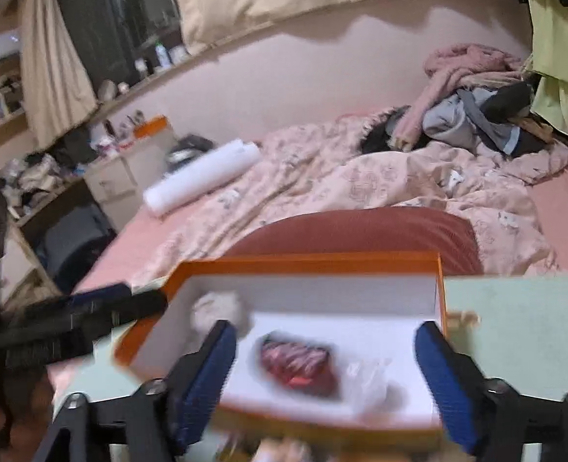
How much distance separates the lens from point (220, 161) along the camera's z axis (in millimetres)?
1187

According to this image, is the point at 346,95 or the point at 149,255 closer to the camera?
the point at 149,255

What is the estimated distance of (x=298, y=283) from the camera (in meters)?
0.26

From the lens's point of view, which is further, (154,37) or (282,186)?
(154,37)

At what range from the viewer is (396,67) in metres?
1.07

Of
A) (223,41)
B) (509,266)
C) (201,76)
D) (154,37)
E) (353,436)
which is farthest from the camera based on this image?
(154,37)

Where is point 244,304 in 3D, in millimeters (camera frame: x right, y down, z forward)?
(-39, 70, 284)

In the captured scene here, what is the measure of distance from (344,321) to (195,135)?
1446 mm

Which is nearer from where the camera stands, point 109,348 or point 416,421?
point 416,421

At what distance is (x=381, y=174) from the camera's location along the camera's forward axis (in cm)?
54.3

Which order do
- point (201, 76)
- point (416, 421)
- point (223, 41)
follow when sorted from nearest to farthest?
point (416, 421) → point (223, 41) → point (201, 76)

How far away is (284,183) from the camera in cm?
88.4

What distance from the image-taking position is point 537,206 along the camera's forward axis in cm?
51.6

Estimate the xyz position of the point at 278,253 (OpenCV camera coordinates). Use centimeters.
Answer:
(-0.7, 2.6, 35.2)

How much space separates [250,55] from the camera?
1.23 m

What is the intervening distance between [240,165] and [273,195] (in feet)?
1.30

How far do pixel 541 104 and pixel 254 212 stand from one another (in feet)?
3.17

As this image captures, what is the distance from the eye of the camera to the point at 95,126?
1.69 meters

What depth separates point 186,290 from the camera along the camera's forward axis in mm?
292

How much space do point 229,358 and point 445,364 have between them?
2.85 inches

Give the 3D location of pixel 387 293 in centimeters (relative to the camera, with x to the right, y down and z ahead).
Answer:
(8.3, 5.0, 22.8)

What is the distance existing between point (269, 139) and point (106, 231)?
1112 mm

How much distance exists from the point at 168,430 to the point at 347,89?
1351mm
